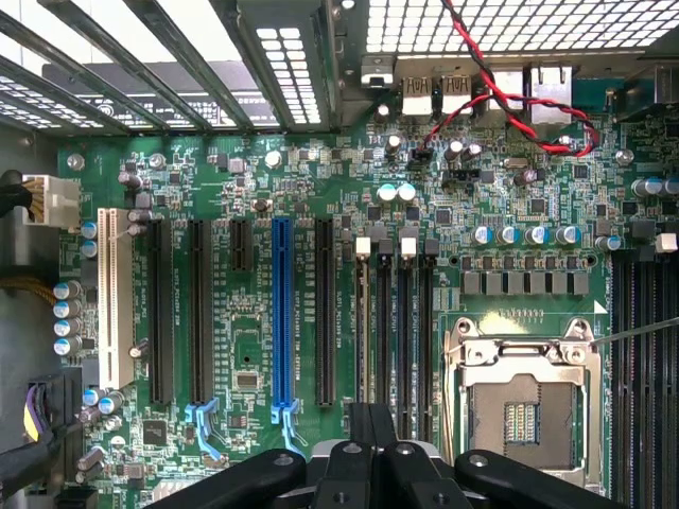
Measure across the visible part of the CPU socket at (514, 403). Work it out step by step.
Physical size ~ 7.6 cm
Edge pixels: (445, 403), (601, 404)
Size in pixels = sqrt((601 - 445)**2 + (404 - 403)**2) = 156 px
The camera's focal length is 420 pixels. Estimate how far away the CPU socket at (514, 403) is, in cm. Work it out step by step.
Depth = focal length * physical size / size in pixels = 420 * 7.6 / 156 = 20.5 cm
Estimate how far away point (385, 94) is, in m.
0.20
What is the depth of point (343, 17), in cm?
14.2
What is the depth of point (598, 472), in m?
0.20
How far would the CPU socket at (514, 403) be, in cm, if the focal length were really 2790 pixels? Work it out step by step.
Depth = focal length * physical size / size in pixels = 2790 * 7.6 / 156 = 135.9 cm
